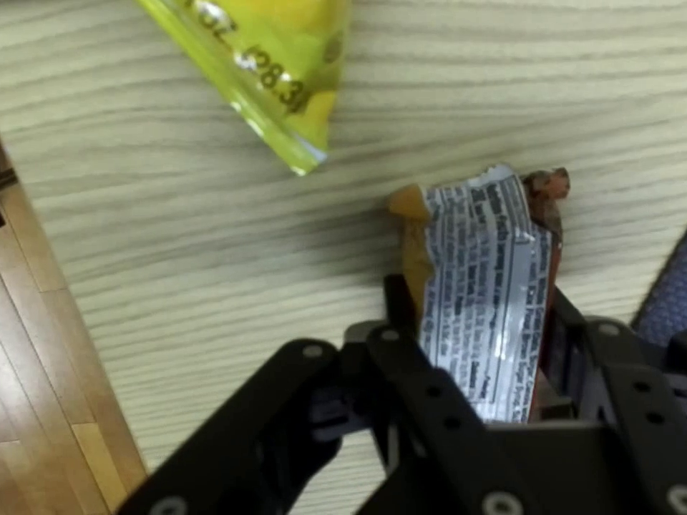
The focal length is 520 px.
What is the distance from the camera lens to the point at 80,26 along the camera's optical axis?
137mm

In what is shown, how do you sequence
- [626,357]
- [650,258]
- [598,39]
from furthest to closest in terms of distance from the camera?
[650,258] → [598,39] → [626,357]

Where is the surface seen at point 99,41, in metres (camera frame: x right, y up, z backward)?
(-0.063, 0.055, -0.138)

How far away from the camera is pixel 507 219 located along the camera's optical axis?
130mm

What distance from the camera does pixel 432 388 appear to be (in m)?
0.10

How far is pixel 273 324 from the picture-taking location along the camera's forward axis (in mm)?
172

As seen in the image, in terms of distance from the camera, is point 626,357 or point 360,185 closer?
point 626,357

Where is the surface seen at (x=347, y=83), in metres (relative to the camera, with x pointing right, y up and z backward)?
(0.001, 0.047, -0.142)

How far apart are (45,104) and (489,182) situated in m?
0.12

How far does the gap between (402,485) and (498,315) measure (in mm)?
62

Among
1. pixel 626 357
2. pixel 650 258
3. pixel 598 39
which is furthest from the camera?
pixel 650 258

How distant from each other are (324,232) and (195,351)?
6.1 centimetres

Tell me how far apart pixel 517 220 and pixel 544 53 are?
4.7 cm

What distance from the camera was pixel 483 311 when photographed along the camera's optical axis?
13.3cm

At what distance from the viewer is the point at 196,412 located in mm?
188

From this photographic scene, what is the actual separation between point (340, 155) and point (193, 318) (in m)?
0.07

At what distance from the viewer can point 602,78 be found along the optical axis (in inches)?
5.47

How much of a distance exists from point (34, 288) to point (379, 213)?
94.8 centimetres

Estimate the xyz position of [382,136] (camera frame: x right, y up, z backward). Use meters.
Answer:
(0.011, 0.034, -0.147)

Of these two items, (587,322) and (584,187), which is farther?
(584,187)

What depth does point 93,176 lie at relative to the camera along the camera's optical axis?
0.502 feet

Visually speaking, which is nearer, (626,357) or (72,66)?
(626,357)

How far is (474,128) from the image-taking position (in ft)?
0.48
